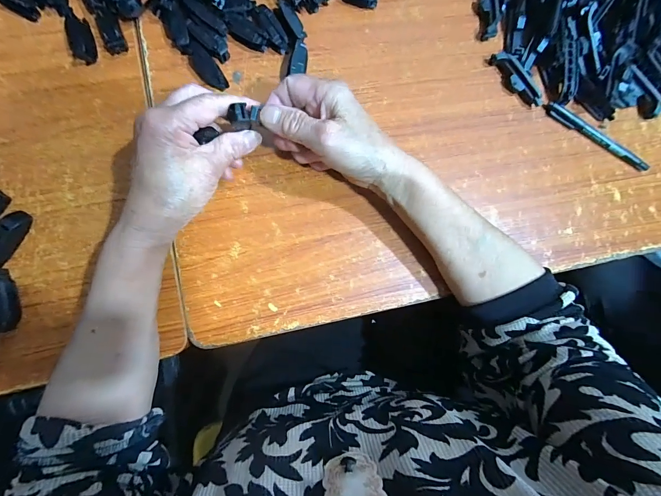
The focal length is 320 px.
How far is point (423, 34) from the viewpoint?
1.193 ft

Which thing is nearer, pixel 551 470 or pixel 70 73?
pixel 551 470

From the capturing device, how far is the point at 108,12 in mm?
321

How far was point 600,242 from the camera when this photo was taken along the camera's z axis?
365 millimetres

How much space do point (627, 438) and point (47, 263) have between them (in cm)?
46.5

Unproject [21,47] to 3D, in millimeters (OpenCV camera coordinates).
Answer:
(-307, -199, 317)

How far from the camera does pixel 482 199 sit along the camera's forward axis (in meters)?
0.356

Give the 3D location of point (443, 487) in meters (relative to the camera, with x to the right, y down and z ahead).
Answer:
(0.071, 0.149, 0.201)

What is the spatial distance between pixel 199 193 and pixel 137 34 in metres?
0.211

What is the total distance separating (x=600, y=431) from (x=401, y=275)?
0.601 feet

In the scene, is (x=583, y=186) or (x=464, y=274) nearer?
(x=464, y=274)

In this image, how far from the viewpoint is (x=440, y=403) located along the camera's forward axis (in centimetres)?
28.1

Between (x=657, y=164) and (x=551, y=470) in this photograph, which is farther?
(x=657, y=164)

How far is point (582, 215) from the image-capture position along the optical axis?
36.6 cm

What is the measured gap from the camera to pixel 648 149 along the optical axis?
38.8 cm

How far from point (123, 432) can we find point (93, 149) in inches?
10.29

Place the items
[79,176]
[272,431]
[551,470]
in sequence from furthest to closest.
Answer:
[79,176], [272,431], [551,470]

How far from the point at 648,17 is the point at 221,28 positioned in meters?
0.471

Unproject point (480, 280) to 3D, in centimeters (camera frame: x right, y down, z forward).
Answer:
(13.6, 2.9, 29.1)

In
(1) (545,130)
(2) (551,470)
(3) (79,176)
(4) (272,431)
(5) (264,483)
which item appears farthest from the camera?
(1) (545,130)

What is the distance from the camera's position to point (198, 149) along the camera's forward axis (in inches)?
10.15

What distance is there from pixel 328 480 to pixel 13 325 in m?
0.307

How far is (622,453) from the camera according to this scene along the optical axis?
0.604 feet
